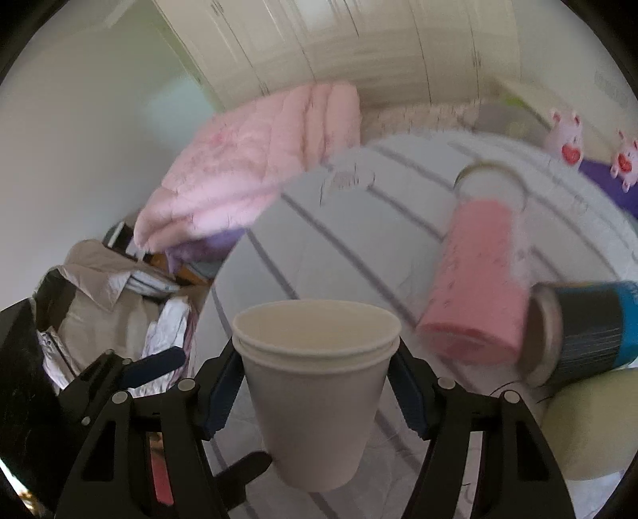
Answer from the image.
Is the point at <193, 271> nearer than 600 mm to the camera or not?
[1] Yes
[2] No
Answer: [2] No
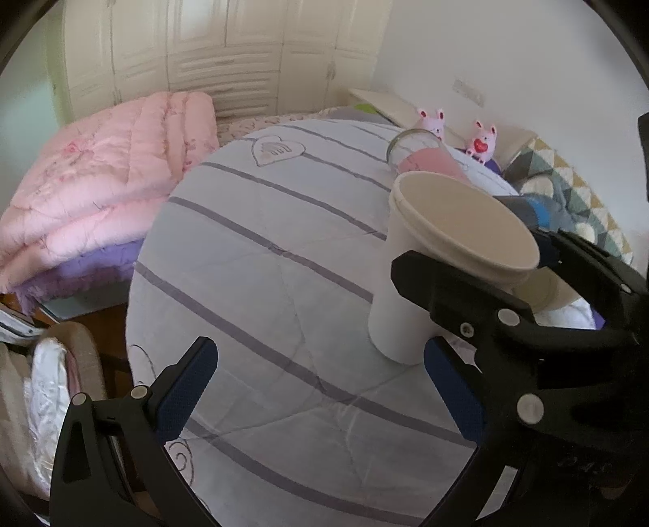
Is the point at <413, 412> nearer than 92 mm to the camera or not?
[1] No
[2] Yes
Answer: [1] No
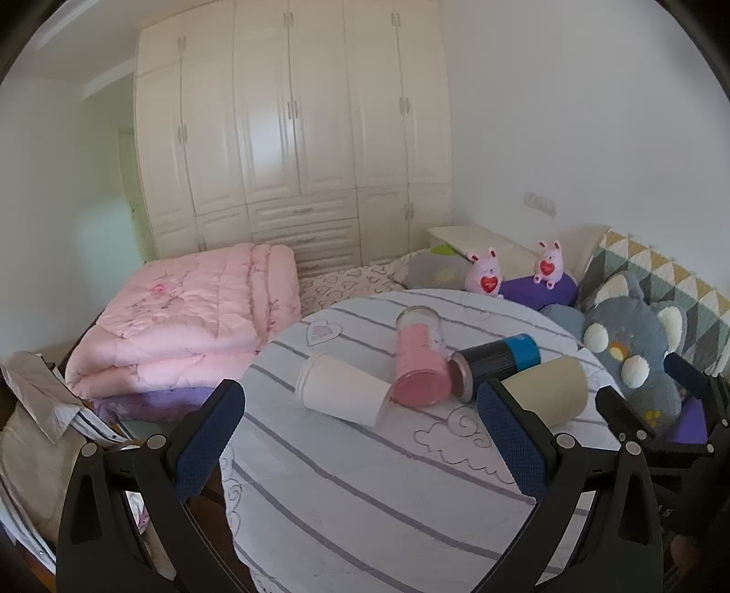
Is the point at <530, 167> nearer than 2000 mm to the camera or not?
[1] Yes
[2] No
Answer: [1] Yes
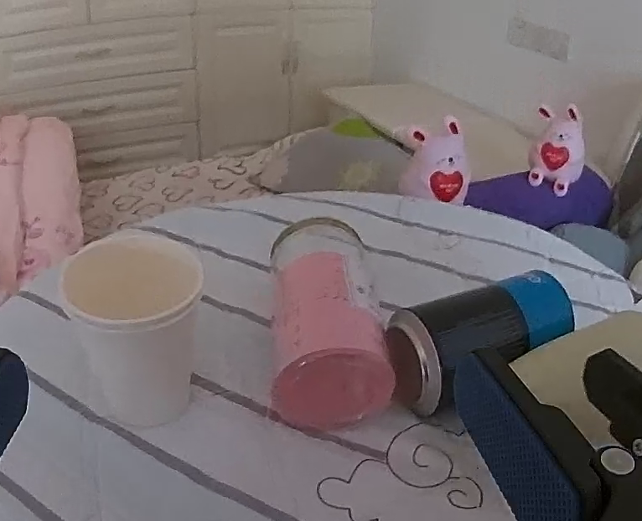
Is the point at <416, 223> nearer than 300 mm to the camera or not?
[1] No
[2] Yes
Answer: [1] No
